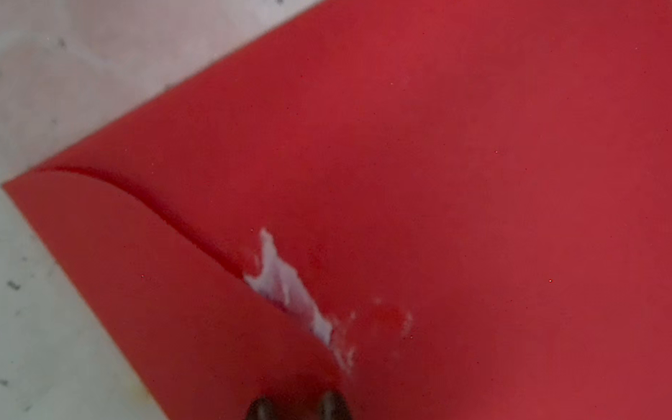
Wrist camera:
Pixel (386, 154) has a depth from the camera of eight centimetres.
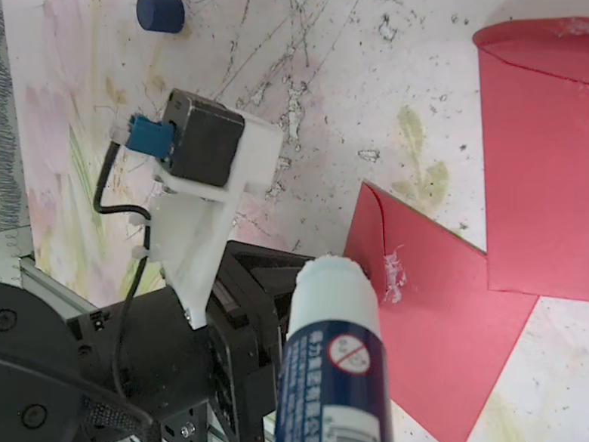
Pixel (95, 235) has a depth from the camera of fifty-five centimetres.
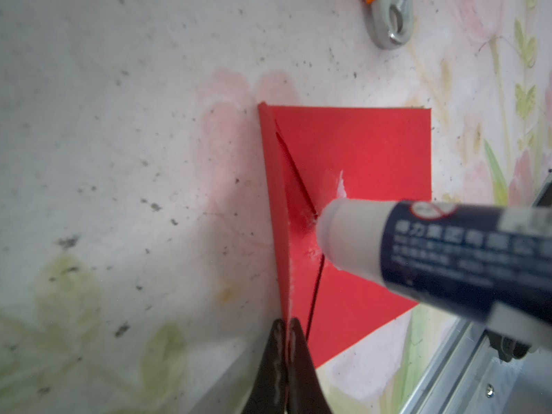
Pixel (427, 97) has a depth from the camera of fourteen centimetres.
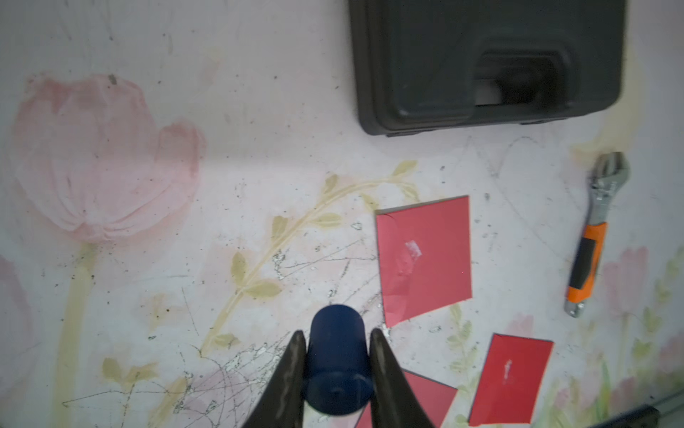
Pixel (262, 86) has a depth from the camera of nineteen centimetres.
